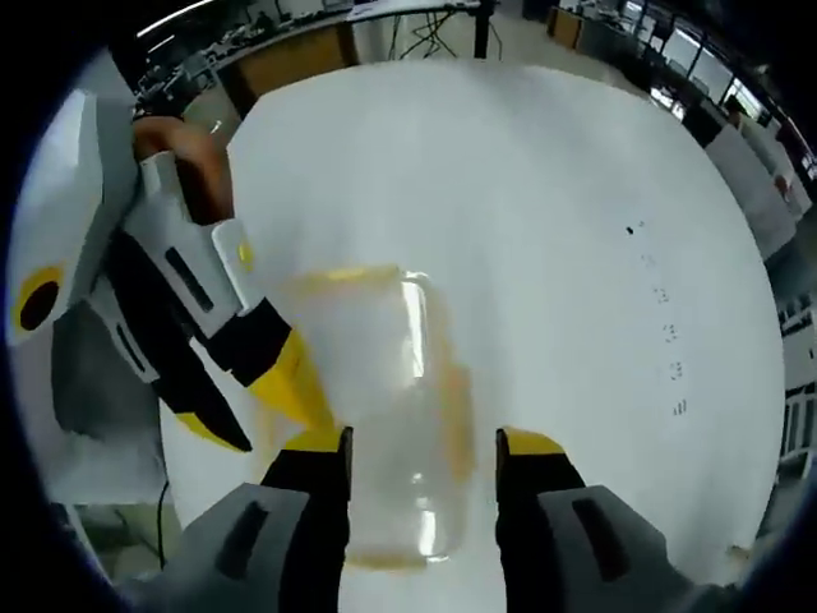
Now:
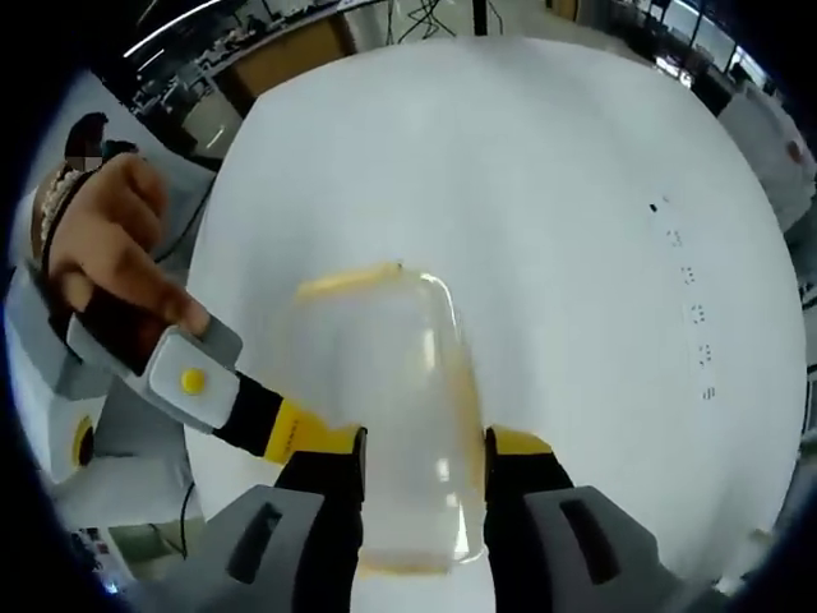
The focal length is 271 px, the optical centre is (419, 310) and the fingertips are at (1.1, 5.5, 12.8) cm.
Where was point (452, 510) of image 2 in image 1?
[435, 510]
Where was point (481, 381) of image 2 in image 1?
[466, 382]
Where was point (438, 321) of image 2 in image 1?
[428, 322]
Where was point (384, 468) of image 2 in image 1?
[370, 467]
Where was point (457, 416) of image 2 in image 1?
[443, 417]
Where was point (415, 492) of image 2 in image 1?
[400, 491]
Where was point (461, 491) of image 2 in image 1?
[445, 490]
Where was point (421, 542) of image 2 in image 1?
[405, 540]
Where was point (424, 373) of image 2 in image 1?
[412, 372]
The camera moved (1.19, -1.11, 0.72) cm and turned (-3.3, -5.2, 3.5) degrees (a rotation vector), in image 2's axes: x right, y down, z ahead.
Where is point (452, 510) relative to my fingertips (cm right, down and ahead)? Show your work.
Match in image 1: (435, 510)
Lens distortion: too large to triangulate
Depth by eye ~ 16.6 cm
Right of the camera ~ 2.5 cm
Down from the camera ~ 15.3 cm
Offset = (right, down, depth) - fingertips = (2.5, 15.3, 16.6) - (1.1, 5.5, 12.8) = (1.4, 9.8, 3.8) cm
Is that point where the fingertips would close? no
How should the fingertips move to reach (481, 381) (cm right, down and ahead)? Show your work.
Match in image 1: (466, 382)
Lens distortion: small
With the camera's turn undone = (466, 382) rotated by (3.3, 5.2, -3.5) degrees = (495, 363)
Shift in y = 363 - 381 = -18 px
Pixels from centre = 363 - 310 = 53 px
Depth = (focal length * move down - pixels from centre * move ahead) / shift = (271 * (-1.11) - 53 * 0.72) / (-18) = (-300.81 - 38.16) / (-18) = -338.97 / (-18) = 18.8 cm
Right of the camera ~ 4.4 cm
Down from the camera ~ 5.1 cm
Offset = (right, down, depth) - fingertips = (4.4, 5.1, 18.8) - (1.1, 5.5, 12.8) = (3.3, -0.4, 6.0) cm
Is that point where the fingertips would close? no
